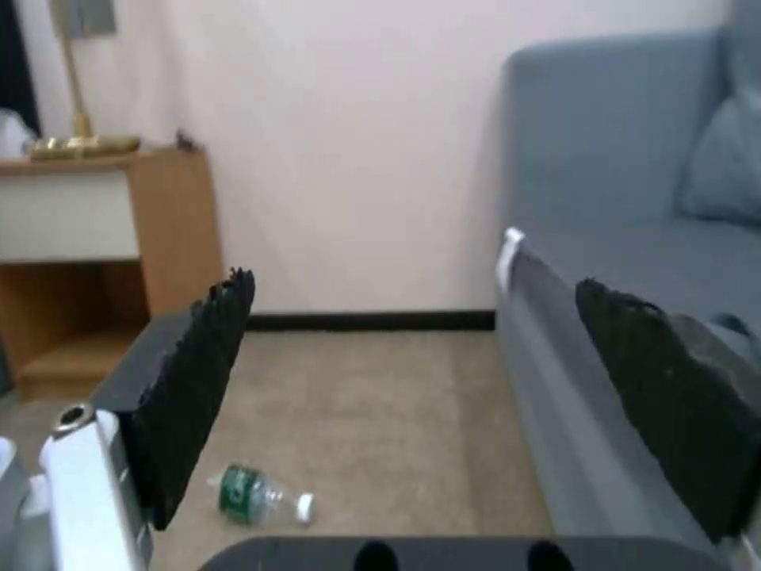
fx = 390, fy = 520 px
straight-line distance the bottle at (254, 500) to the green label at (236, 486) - 1.4 inches
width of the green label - 2.0 inches
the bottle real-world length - 6.1 inches
